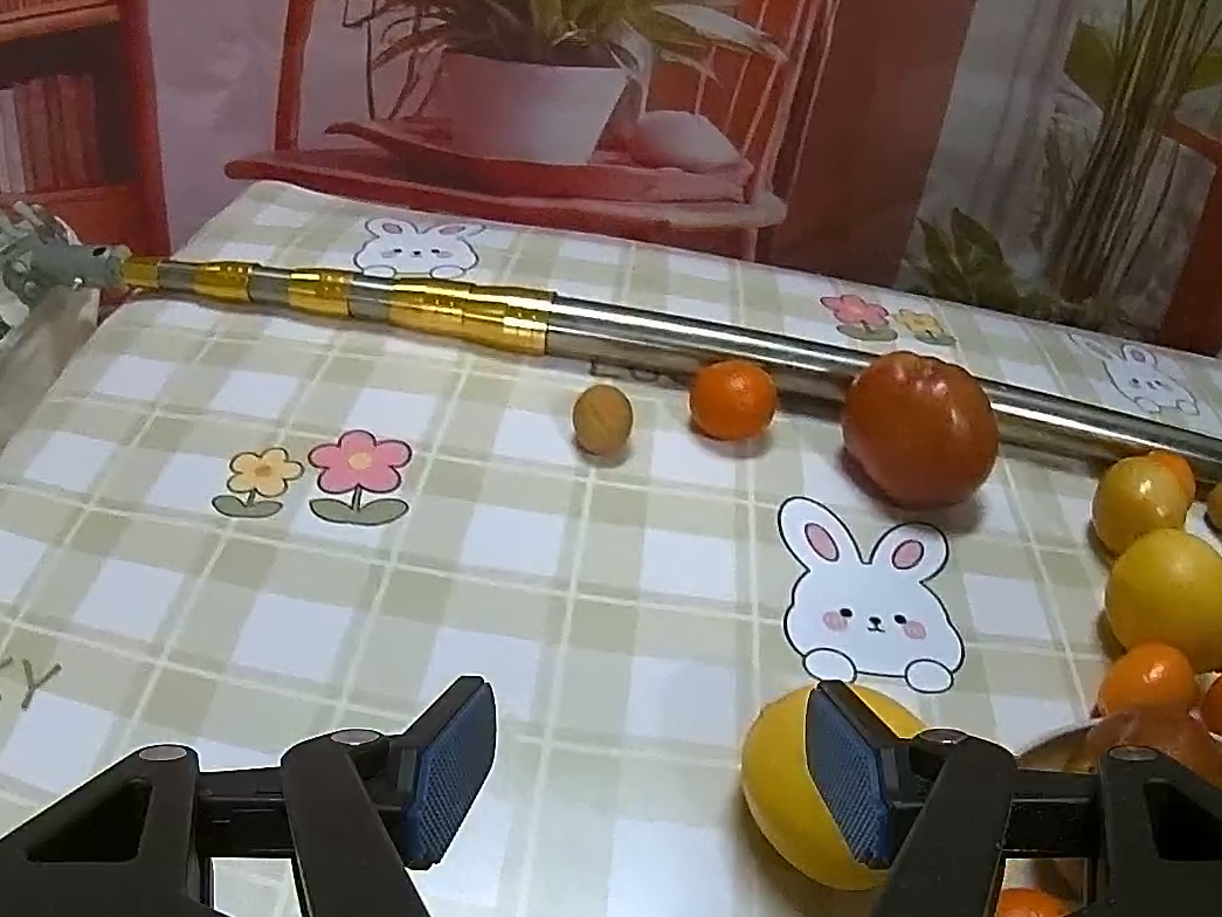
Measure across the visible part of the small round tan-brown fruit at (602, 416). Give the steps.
Actual span ≈ 2.9 cm
Endpoints: (602, 384), (602, 456)
Apparent span = 456 - 384 = 72 px
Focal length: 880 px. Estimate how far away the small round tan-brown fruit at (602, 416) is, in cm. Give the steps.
Depth = focal length · actual span / apparent span = 880 · 2.9 / 72 = 35.4 cm
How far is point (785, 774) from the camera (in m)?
0.213
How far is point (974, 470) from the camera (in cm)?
34.0
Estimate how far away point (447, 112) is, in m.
0.616
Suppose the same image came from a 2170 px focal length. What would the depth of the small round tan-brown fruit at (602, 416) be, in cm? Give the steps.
Depth = focal length · actual span / apparent span = 2170 · 2.9 / 72 = 87.4 cm
